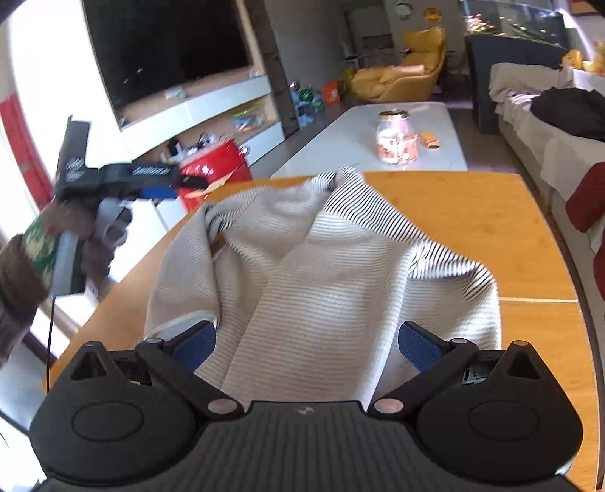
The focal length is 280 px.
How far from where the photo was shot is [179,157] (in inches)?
77.54

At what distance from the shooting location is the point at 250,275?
290 mm

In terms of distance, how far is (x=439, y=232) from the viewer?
0.965 feet

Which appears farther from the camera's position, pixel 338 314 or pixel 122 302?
pixel 122 302

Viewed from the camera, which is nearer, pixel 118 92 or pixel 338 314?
pixel 338 314

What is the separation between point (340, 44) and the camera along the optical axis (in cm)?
463.9

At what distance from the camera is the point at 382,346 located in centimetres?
16.8

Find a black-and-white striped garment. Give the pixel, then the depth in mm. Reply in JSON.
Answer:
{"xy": [325, 273], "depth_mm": 242}

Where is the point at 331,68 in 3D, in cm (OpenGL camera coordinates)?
(45.5, 345.0, -435.0)

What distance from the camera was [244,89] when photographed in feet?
7.203

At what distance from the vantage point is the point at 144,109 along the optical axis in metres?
1.511

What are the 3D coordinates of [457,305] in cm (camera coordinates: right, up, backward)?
(11.6, -3.7, -19.2)

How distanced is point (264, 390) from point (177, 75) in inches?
89.72

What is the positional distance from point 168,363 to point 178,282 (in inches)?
7.71

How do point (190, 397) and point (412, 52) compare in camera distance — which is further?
point (412, 52)

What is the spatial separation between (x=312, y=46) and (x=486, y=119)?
321.9 centimetres

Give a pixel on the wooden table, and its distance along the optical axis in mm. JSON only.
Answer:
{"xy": [473, 227], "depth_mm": 286}

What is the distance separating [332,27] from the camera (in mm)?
4184

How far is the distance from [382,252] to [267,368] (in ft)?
0.474
